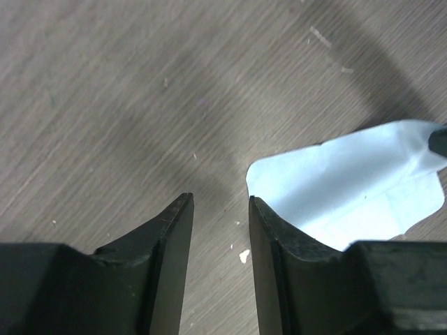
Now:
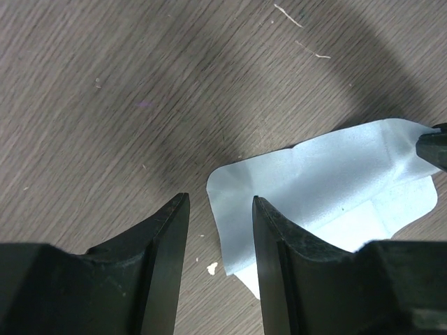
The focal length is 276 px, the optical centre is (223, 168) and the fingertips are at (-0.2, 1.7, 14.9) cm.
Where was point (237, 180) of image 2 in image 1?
[272, 171]
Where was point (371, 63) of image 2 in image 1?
[386, 77]
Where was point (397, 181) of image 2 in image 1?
[412, 175]
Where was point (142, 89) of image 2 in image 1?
[201, 89]
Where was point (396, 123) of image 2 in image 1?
[409, 124]
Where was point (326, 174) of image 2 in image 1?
[349, 168]
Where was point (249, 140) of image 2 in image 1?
[285, 136]
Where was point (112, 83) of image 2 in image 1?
[177, 83]
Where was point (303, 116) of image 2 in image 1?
[331, 118]
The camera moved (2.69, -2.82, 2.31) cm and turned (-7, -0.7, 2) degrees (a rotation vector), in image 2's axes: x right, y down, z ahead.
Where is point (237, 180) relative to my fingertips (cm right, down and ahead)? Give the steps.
Same point in image 1: (272, 171)
Lens distortion: small
Without the rotation = (272, 171) rotated by (7, 0.7, -2) degrees = (275, 135)
Disparity in y = 135 - 180 = -45 px
Pixels from centre = 135 - 168 = -33 px
Depth = (focal length * move down - pixels from centre * move ahead) / disparity = (276 * (-2.82) - (-33) * 2.31) / (-45) = (-778.32 - (-76.23)) / (-45) = -702.09 / (-45) = 15.6 cm
Right of the camera = (x - centre x) * depth / focal length = (237 - 223) * 15.6 / 276 = 0.8 cm
Down from the camera = (y - centre y) * depth / focal length = (180 - 168) * 15.6 / 276 = 0.7 cm
Offset = (right, down, depth) - fingertips = (0.8, 0.7, 15.6) - (-0.2, 1.7, 14.9) = (1.0, -1.0, 0.7) cm
Would the fingertips close on that exact spot? maybe
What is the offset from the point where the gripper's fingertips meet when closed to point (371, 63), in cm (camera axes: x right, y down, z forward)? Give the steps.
Same point in image 1: (386, 77)
Lens distortion: small
Without the rotation = (386, 77) rotated by (7, 0.7, -2) degrees = (395, 31)
Disparity in y = 31 - 63 = -32 px
Pixels from centre = 31 - 168 = -137 px
Depth = (focal length * move down - pixels from centre * move ahead) / disparity = (276 * (-2.82) - (-137) * 2.31) / (-32) = (-778.32 - (-316.47)) / (-32) = -461.85 / (-32) = 14.4 cm
Right of the camera ≈ 7.9 cm
Down from the camera ≈ -5.6 cm
Offset = (right, down, depth) - fingertips = (7.9, -5.6, 14.4) - (-0.2, 1.7, 14.9) = (8.1, -7.3, -0.5) cm
Would the fingertips close on that exact spot? no
